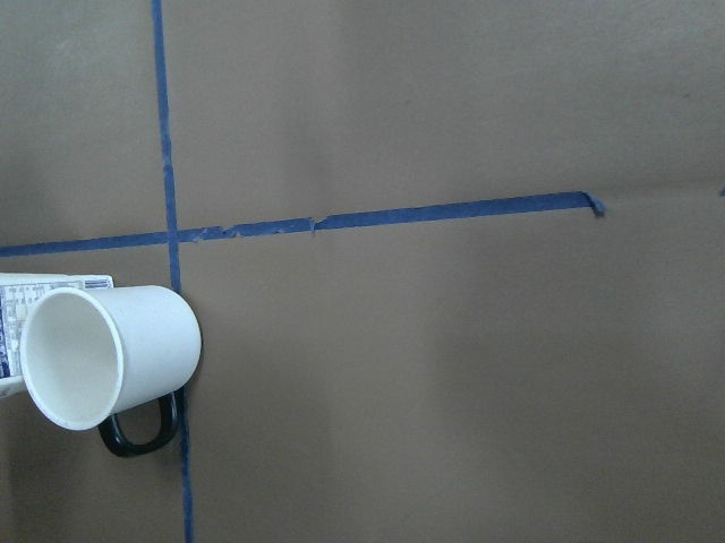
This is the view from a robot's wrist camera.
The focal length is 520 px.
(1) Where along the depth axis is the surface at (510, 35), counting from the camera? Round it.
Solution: Close to 13 inches.
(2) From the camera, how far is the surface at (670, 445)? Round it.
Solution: I'd say 12 inches.
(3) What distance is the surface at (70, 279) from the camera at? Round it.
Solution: The surface at (70, 279) sits about 16 inches away.
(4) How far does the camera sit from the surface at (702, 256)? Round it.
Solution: Estimated at 11 inches.
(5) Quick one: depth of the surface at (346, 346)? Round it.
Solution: That's 15 inches.
